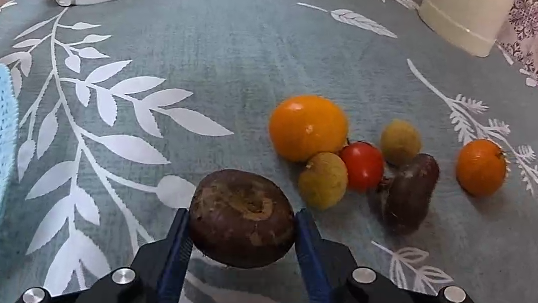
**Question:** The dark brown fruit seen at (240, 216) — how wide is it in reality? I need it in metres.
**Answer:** Close to 0.039m.

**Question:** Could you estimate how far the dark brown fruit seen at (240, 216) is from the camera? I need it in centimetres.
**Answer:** I'd estimate 10.6cm.

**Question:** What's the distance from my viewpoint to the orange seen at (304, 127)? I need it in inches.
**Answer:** About 6.2in from the camera.

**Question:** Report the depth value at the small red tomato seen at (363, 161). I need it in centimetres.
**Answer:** Approximately 15.5cm.

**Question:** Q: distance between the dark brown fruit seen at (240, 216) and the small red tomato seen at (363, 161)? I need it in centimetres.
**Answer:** That's roughly 8.2cm.

